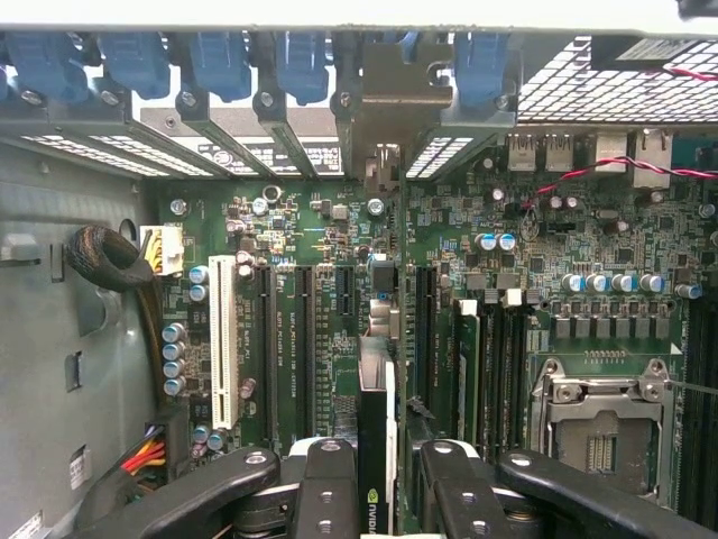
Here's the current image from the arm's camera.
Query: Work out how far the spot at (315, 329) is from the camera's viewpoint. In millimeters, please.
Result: 229
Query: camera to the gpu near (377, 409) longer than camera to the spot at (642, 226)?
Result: No
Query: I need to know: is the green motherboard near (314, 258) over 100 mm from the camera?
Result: Yes
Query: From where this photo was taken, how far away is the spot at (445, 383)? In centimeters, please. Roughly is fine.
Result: 23
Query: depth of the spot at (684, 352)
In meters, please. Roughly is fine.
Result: 0.23
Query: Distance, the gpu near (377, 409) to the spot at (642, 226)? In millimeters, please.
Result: 185
